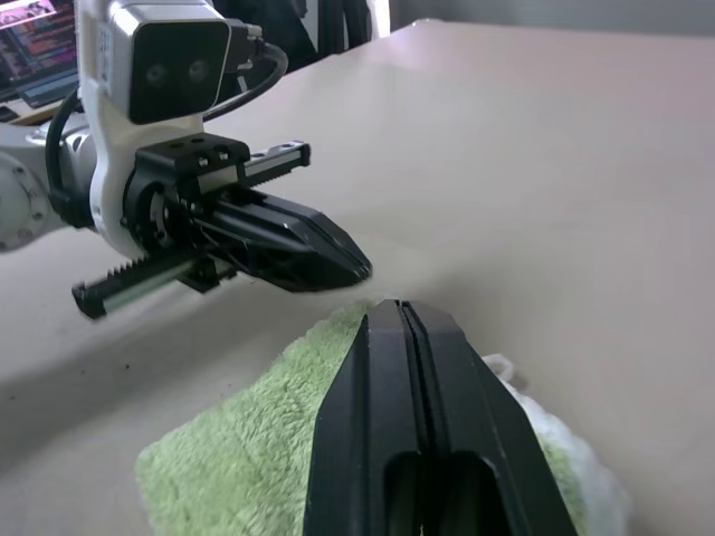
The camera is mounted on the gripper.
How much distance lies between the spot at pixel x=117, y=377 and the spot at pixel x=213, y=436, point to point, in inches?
The distance is about 4.7 inches.
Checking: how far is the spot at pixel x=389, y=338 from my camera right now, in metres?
0.076 metres, roughly.
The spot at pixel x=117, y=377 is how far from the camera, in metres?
Looks like 0.249 metres.
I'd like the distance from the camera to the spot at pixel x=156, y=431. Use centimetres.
Estimated at 21.5 centimetres.
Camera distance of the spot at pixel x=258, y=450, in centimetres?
Close to 15.2 centimetres.
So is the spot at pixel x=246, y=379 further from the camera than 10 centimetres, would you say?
Yes.
